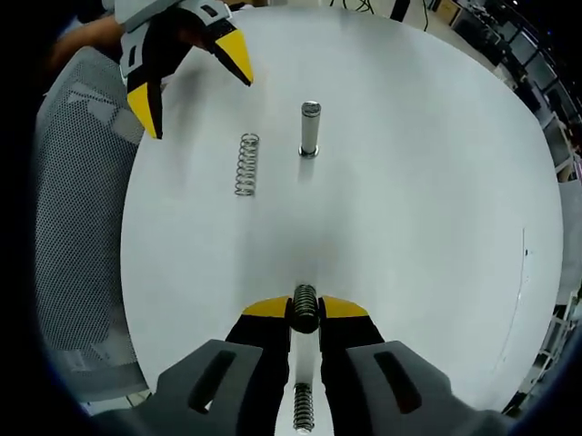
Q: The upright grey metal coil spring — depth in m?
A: 0.110 m
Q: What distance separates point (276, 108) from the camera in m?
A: 0.163 m
